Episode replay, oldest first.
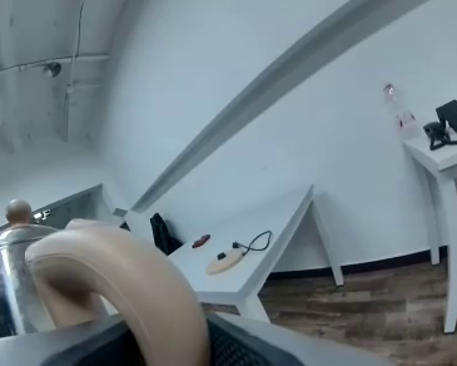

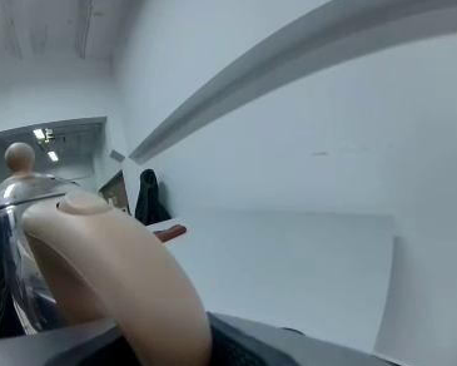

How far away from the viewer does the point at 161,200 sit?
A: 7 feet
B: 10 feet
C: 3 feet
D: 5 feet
A
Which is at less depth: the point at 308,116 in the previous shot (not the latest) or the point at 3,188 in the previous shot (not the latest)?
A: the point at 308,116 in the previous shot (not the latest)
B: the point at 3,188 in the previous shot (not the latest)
A
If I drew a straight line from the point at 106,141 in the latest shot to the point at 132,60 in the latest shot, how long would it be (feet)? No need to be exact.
4 feet.
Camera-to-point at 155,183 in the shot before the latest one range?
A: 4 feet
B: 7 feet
B
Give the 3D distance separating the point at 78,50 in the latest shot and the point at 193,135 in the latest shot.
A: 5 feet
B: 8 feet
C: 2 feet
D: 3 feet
B
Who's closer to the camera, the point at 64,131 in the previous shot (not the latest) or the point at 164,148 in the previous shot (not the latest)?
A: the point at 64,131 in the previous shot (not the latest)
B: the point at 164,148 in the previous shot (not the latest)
B
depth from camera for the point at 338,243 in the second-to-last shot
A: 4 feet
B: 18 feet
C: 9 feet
A
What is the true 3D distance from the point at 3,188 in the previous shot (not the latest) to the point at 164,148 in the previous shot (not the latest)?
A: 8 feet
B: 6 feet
A
